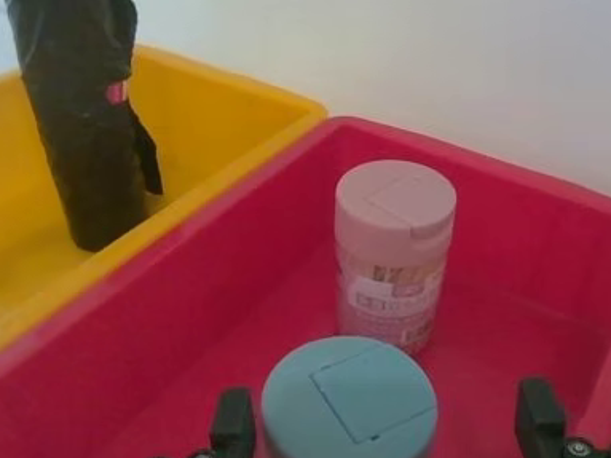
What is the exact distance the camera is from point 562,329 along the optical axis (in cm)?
30.2

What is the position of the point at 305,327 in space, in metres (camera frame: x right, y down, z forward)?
(0.000, 0.049, 0.309)

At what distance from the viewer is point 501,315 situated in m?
0.31

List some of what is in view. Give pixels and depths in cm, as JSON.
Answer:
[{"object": "blue-lidded jar", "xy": [350, 415], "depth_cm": 16.7}]

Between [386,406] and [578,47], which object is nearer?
[386,406]

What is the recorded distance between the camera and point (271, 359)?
0.29m

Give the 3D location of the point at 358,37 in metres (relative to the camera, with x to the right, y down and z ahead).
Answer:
(0.036, -0.128, 0.425)

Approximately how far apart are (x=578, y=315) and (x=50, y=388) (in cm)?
23.8

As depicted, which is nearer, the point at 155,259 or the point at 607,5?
the point at 155,259

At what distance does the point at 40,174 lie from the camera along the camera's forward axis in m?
0.40

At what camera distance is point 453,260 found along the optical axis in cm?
32.9

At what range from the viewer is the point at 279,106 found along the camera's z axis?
35.9 centimetres

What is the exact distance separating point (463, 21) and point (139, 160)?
0.20 metres

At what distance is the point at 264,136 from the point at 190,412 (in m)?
0.17

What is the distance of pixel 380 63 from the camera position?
1.392 ft

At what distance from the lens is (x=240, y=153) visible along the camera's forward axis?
39.1 cm

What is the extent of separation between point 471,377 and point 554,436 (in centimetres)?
13.5

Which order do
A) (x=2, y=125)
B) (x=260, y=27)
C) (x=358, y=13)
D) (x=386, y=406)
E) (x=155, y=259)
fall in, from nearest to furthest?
(x=386, y=406), (x=155, y=259), (x=2, y=125), (x=358, y=13), (x=260, y=27)
